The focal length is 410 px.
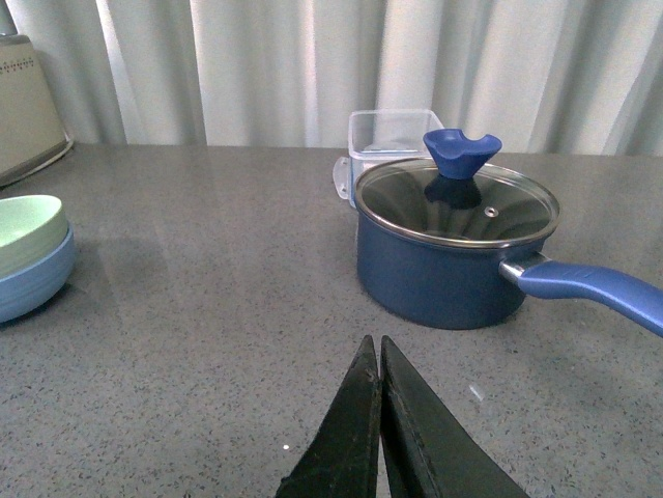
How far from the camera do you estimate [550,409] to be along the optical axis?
0.282 meters

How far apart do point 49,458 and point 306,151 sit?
592 mm

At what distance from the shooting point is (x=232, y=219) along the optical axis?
0.516 m

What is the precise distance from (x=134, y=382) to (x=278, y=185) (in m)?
0.373

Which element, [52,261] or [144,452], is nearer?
[144,452]

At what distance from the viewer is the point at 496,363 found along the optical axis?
0.317 meters

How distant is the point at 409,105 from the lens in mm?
690

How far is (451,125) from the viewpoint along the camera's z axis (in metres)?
0.717

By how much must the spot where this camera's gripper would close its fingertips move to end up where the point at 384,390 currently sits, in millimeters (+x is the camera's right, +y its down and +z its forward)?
(3, 4, -19)

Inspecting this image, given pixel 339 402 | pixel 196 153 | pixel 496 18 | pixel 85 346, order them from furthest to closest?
pixel 196 153 > pixel 496 18 > pixel 85 346 > pixel 339 402

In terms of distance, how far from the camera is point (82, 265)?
42.7 cm

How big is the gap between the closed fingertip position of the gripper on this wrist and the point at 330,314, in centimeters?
26.5

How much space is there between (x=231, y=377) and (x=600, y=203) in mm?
537

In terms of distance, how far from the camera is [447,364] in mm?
315

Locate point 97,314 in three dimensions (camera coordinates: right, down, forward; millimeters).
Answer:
(-206, 53, 361)

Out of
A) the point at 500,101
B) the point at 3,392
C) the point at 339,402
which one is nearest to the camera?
the point at 339,402

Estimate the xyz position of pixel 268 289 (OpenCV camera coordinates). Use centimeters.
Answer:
(-6.0, 3.4, 39.4)

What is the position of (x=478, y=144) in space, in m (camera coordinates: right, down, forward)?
(0.119, -0.089, 0.336)

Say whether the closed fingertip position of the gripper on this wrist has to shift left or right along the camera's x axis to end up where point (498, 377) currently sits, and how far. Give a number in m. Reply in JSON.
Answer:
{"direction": "right", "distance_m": 0.116}

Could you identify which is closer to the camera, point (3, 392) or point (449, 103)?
point (3, 392)

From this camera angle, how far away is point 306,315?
1.188 ft

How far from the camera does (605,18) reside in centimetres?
62.9

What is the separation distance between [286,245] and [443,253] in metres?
0.210

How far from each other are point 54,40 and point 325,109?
1.508ft

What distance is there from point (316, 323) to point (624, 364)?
0.244 m

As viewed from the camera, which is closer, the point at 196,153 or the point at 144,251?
the point at 144,251

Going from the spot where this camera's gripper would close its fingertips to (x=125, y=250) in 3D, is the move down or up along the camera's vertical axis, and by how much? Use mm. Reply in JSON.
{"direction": "up", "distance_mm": 26}
